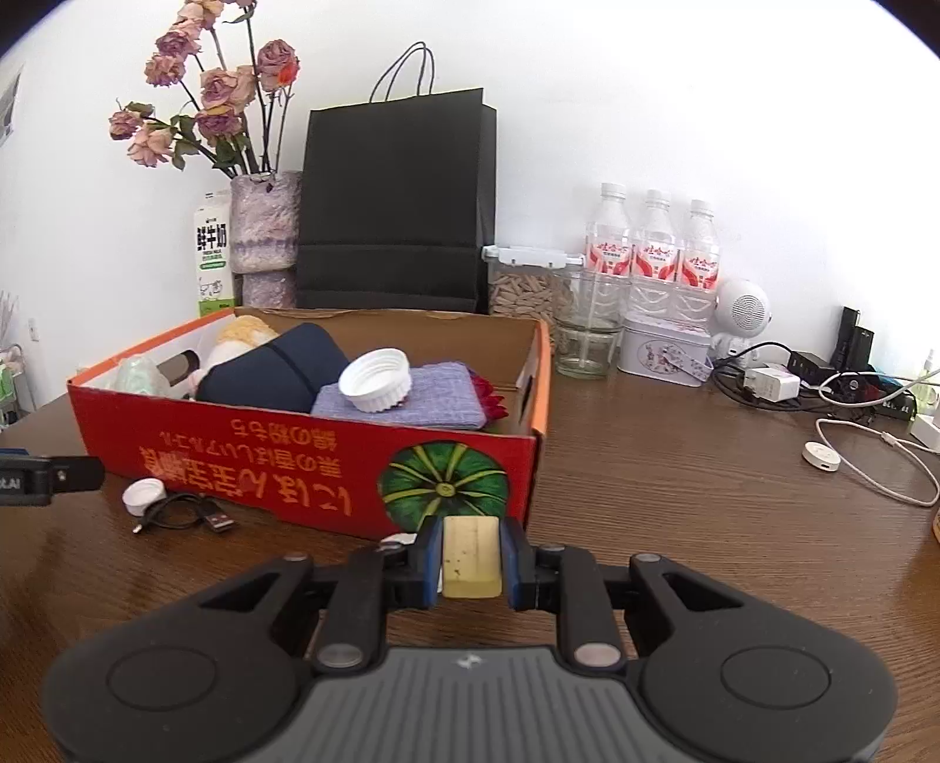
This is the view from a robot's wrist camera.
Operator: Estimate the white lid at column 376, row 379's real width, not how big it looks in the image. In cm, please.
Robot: Around 4.1 centimeters across.
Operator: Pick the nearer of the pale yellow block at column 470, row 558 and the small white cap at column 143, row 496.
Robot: The pale yellow block is nearer the lens.
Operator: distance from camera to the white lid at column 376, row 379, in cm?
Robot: 24.5 centimeters or so.
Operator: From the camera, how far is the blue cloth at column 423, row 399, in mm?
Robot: That's 260 millimeters.
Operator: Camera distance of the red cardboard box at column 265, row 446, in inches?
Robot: I'd estimate 7.7 inches.
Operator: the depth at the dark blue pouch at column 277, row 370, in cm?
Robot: That's 25.9 centimeters.
